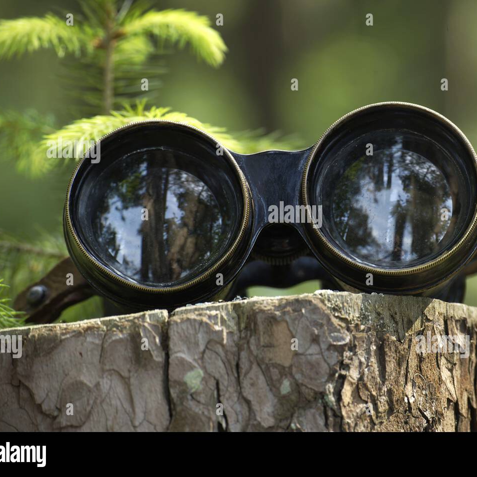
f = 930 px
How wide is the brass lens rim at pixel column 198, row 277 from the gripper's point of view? 5.1 cm wide.
